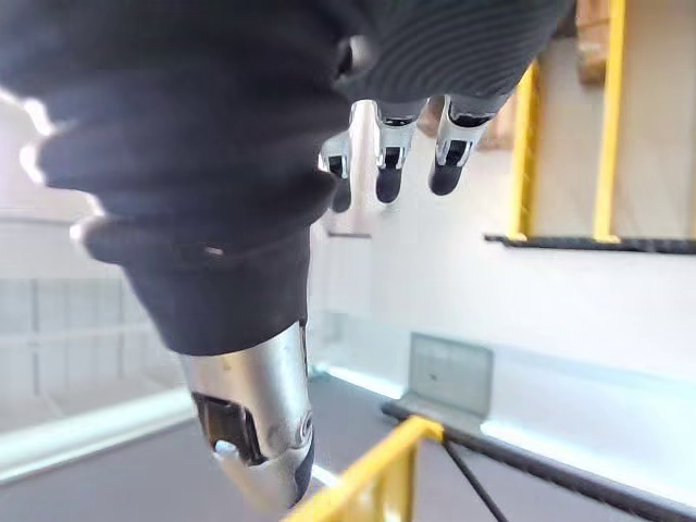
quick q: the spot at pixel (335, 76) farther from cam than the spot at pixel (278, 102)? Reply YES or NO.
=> YES
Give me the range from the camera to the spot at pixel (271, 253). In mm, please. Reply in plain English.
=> Around 114 mm.
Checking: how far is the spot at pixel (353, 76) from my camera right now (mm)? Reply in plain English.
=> Somewhere near 117 mm.
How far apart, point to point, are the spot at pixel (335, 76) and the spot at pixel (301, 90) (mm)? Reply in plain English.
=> Somewhere around 27 mm.
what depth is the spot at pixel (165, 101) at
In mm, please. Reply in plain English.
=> It's roughly 88 mm from the lens.
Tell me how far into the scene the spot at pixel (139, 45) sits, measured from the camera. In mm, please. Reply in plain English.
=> 80 mm.
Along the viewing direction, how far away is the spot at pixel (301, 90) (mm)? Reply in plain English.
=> Looks like 85 mm.
